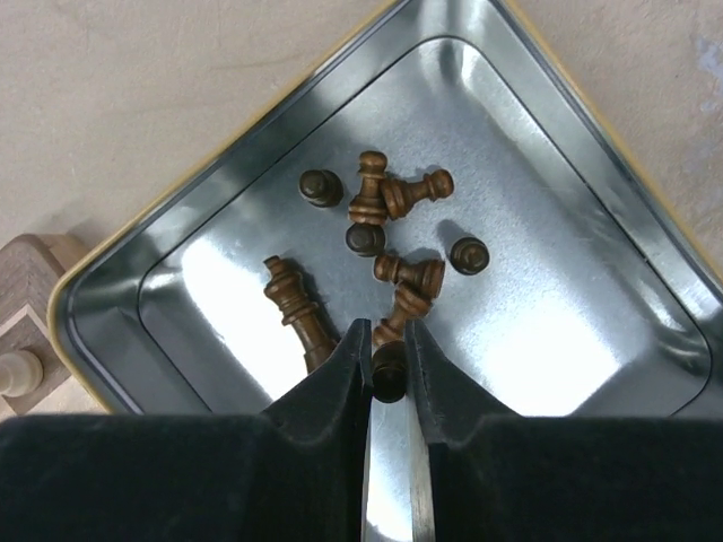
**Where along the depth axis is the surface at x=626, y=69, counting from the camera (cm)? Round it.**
Around 19 cm

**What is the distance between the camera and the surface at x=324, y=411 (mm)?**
Around 79 mm

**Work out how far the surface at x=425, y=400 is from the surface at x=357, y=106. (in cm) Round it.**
Around 15 cm

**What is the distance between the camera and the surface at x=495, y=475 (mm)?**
Around 35 mm

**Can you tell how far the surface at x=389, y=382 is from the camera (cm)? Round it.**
Around 12 cm

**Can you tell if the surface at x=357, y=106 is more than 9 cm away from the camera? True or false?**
True

